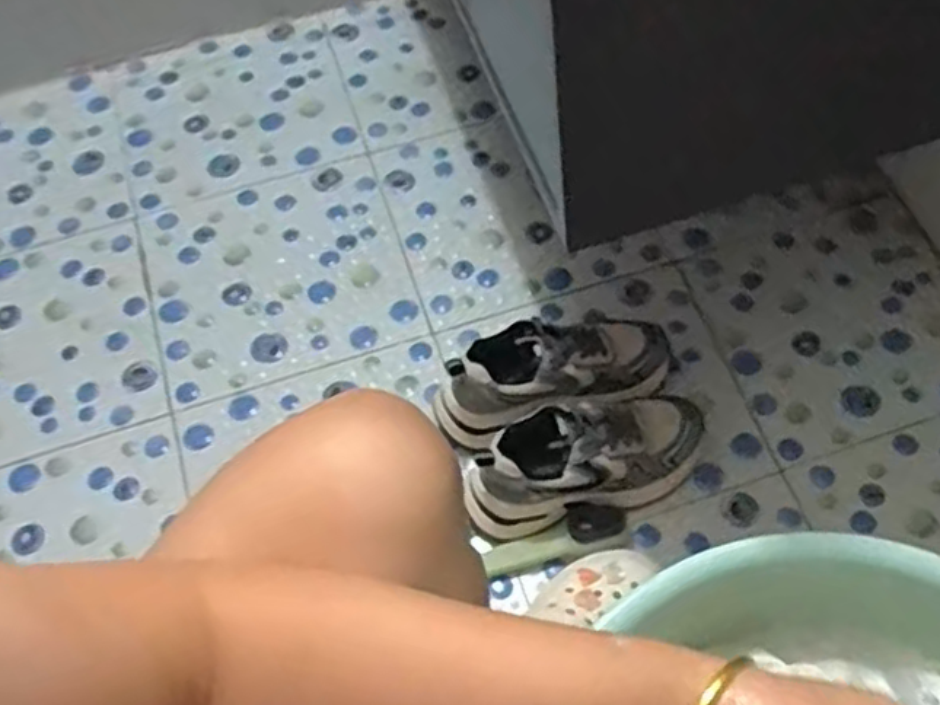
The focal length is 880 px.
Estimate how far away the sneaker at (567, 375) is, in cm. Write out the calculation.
Opposite edges: (432, 410), (663, 331)
Real span across the line of sight ≈ 25.6 cm
Span in pixels = √((663 - 432)² + (410 - 331)²) = 244 px
Depth = focal length · real span / span in pixels = 880 · 25.6 / 244 = 92.3 cm
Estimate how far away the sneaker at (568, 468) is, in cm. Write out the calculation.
Opposite edges: (464, 491), (705, 428)
Real span across the line of sight ≈ 24.8 cm
Span in pixels = √((705 - 464)² + (491 - 428)²) = 249 px
Depth = focal length · real span / span in pixels = 880 · 24.8 / 249 = 87.6 cm
